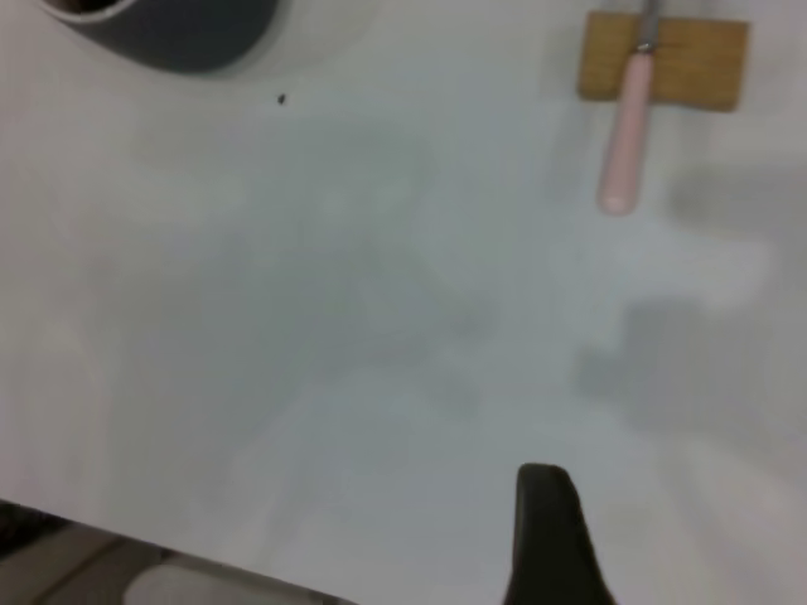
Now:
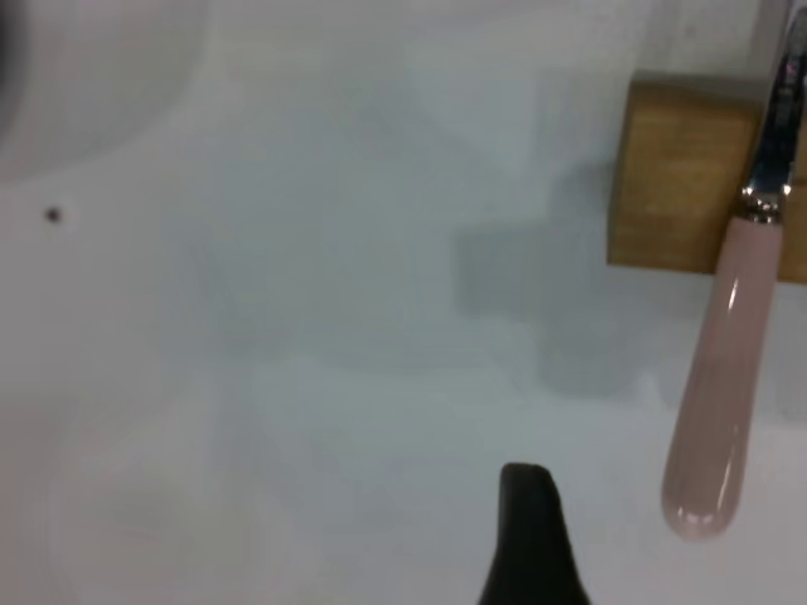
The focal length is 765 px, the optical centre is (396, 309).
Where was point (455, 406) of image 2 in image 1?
[491, 221]
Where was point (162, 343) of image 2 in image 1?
[320, 181]
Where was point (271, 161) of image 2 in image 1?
[407, 71]
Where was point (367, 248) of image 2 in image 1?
[453, 121]
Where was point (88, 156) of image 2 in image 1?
[305, 67]
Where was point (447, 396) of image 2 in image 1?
[487, 214]
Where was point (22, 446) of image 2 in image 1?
[210, 256]
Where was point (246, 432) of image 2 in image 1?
[360, 242]
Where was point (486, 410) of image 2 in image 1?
[509, 223]
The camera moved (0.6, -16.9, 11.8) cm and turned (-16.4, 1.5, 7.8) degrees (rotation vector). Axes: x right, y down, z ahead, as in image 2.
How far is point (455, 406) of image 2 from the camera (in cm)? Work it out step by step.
Same point in image 1: (491, 221)
Lens distortion: small
With the camera's turn undone = (491, 221) rotated by (16.4, -1.5, -7.8) degrees = (448, -26)
Disparity in y = -26 − 406 = -432 px
Pixels from centre = -26 − 309 = -335 px
Depth = (focal length × move down − pixels from centre × move ahead) / disparity = (765 × (-16.9) − (-335) × 11.8) / (-432) = (-12928.5 − (-3953)) / (-432) = -8975.5 / (-432) = 20.8 cm
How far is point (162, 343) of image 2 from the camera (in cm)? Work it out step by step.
Same point in image 1: (320, 181)
Lens distortion: small
With the camera's turn undone = (320, 181) rotated by (16.4, -1.5, -7.8) degrees = (257, -48)
Disparity in y = -48 − 343 = -391 px
Pixels from centre = -48 − 309 = -357 px
Depth = (focal length × move down − pixels from centre × move ahead) / disparity = (765 × (-16.9) − (-357) × 11.8) / (-391) = (-12928.5 − (-4212.6)) / (-391) = -8715.9 / (-391) = 22.3 cm
